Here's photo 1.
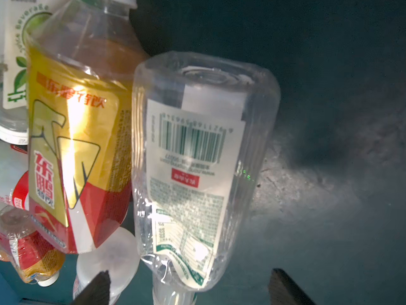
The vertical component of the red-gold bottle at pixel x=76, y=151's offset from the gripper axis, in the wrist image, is 4cm up.
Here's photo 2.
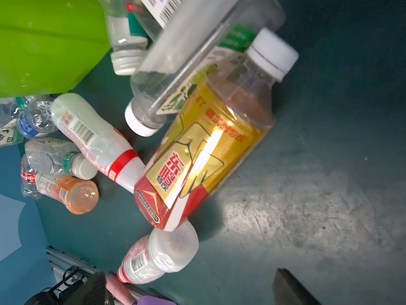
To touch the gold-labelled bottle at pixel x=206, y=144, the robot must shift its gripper 2cm to the right, 3cm up and 8cm forward.
